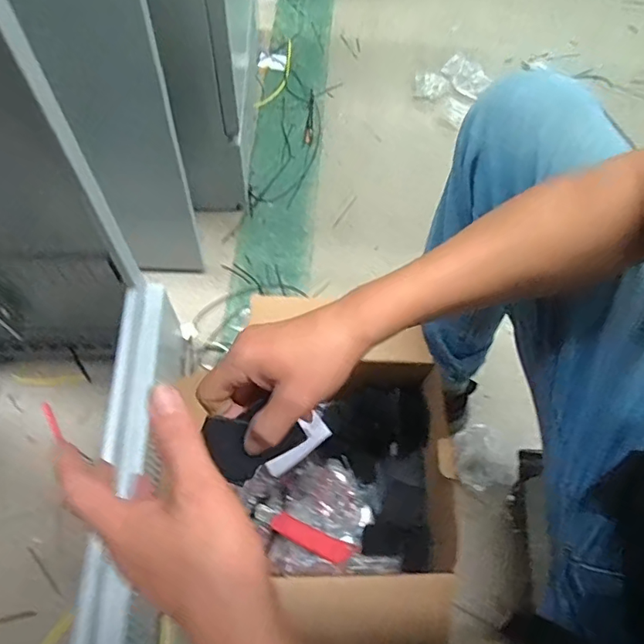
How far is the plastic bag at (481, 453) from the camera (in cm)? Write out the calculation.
Edge pixels: (481, 423), (481, 492)
Real size ≈ 11.0 cm
Apparent size = 492 − 423 = 69 px
Focal length ≈ 510 px
Depth = focal length × real size / apparent size = 510 × 11.0 / 69 = 81.3 cm
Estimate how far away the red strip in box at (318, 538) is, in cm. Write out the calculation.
Edge pixels: (271, 520), (350, 558)
Real size ≈ 12.3 cm
Apparent size = √((350 − 271)² + (558 − 520)²) = 88 px
Depth = focal length × real size / apparent size = 510 × 12.3 / 88 = 71.3 cm
